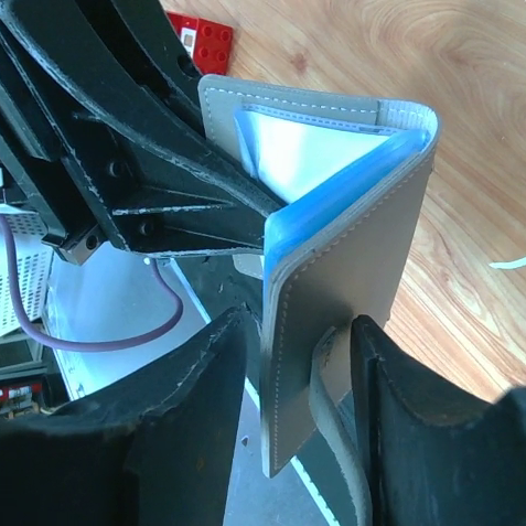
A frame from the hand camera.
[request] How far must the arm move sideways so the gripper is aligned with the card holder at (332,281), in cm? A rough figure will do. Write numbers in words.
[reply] one centimetre right
